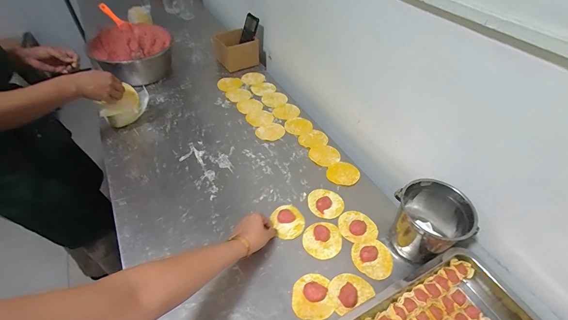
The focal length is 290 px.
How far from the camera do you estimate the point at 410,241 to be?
1.881 feet

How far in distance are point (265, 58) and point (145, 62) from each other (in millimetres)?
411

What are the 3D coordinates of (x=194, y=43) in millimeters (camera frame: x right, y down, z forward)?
(-347, -451, 1109)

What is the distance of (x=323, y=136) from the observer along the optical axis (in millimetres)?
823

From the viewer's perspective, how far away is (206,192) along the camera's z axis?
69.1cm

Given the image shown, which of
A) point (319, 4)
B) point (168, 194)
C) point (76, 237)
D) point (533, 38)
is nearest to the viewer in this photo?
point (533, 38)

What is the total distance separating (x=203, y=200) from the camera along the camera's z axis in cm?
67.9

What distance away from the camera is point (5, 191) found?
698 mm

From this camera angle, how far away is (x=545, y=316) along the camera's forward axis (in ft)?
1.616

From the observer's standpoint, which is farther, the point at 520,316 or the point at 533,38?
the point at 520,316

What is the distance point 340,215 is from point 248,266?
0.772 feet

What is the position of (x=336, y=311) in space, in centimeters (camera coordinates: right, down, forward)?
(9.6, 27.7, 52.3)

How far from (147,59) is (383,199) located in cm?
76.7

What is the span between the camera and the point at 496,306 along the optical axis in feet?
1.800

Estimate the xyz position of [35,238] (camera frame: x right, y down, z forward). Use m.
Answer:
(-1.327, 0.418, 1.527)

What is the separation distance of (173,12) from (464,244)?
4.040ft

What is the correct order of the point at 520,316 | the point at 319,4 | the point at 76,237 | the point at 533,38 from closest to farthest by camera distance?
the point at 533,38 → the point at 520,316 → the point at 76,237 → the point at 319,4

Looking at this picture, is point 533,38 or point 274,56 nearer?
point 533,38

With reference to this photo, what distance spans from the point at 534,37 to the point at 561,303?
0.427 m

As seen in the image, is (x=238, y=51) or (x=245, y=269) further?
(x=238, y=51)

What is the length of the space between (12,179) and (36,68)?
0.364 m

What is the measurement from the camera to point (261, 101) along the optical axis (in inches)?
36.19

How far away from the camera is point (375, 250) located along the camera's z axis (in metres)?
0.585
